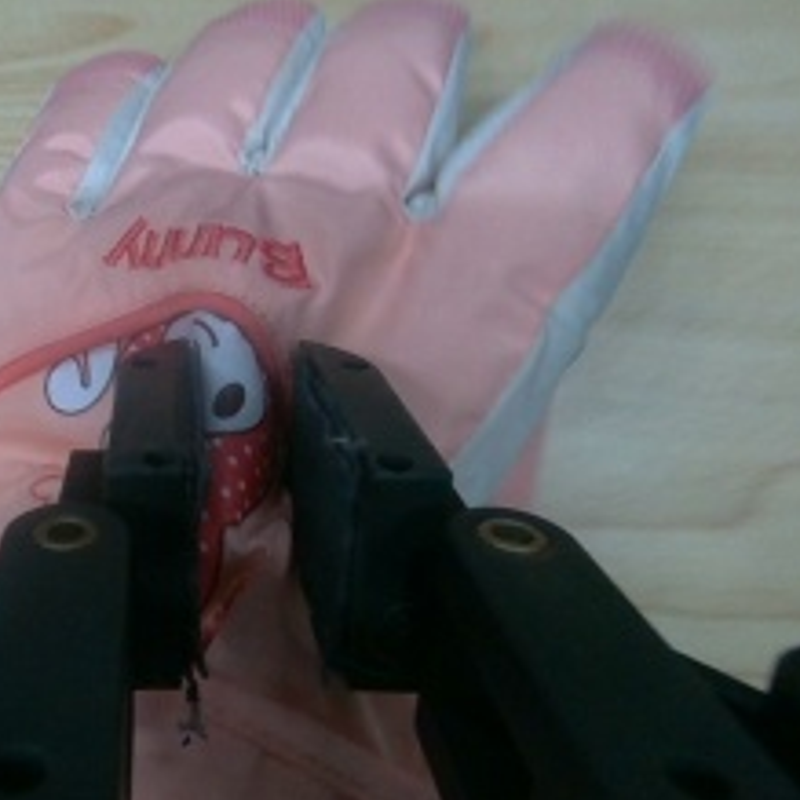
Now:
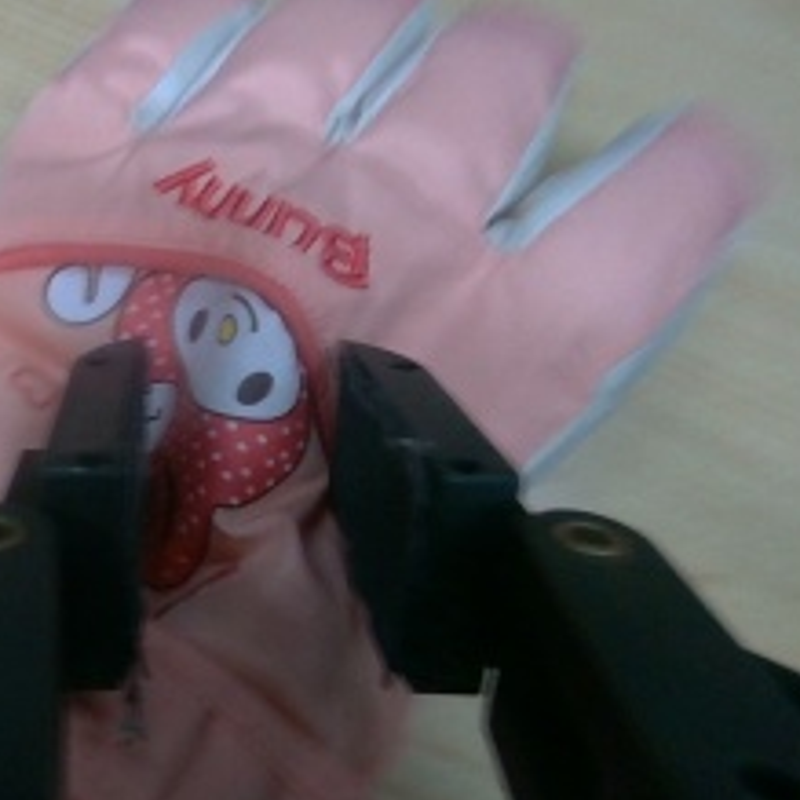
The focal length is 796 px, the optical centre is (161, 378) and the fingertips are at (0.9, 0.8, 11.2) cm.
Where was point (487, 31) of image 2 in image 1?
[369, 29]
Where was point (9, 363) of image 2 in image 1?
[27, 474]
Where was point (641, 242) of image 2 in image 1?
[560, 167]
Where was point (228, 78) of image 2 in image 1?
[142, 146]
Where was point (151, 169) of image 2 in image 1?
[99, 248]
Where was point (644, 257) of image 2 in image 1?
[567, 180]
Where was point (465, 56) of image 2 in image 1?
[353, 58]
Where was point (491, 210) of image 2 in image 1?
[407, 186]
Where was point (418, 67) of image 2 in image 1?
[311, 82]
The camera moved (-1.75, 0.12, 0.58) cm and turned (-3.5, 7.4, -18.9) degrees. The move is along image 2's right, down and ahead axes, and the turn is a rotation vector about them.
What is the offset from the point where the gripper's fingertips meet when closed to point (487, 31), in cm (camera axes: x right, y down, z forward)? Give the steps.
In image 1: (369, 29)
Lens distortion: small
Corrected for the turn = (369, 29) rotated by (3.5, -7.4, 18.9) degrees = (376, 53)
Shift in x = 376 − 487 = -111 px
Pixels from centre = 376 − 161 = 215 px
Depth = (focal length × move right − pixels from centre × move ahead) / shift = (796 × (-1.75) − 215 × 0.58) / (-111) = (-1393 − 124.7) / (-111) = -1517.7 / (-111) = 13.7 cm
Right of the camera = (x − centre x) × depth / focal length = (487 − 161) × 13.7 / 796 = 5.6 cm
Down from the camera = (y − centre y) × depth / focal length = (31 − 378) × 13.7 / 796 = -6.0 cm
Offset = (right, down, depth) − fingertips = (5.6, -6.0, 13.7) − (0.9, 0.8, 11.2) = (4.7, -6.8, 2.5) cm
Would the fingertips close on that exact spot? no
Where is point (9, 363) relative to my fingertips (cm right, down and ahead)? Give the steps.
In image 1: (27, 474)
Lens distortion: small
Corrected for the turn = (27, 474) rotated by (3.5, -7.4, 18.9) degrees = (-96, 361)
Shift in x = -96 − 9 = -105 px
Pixels from centre = -96 − 161 = -257 px
Depth = (focal length × move right − pixels from centre × move ahead) / shift = (796 × (-1.75) − (-257) × 0.58) / (-105) = (-1393 − (-149.06)) / (-105) = -1243.94 / (-105) = 11.8 cm
Right of the camera = (x − centre x) × depth / focal length = (9 − 161) × 11.8 / 796 = -2.3 cm
Down from the camera = (y − centre y) × depth / focal length = (363 − 378) × 11.8 / 796 = -0.2 cm
Offset = (right, down, depth) − fingertips = (-2.3, -0.2, 11.8) − (0.9, 0.8, 11.2) = (-3.2, -1.0, 0.6) cm
Would the fingertips close on that exact spot? maybe
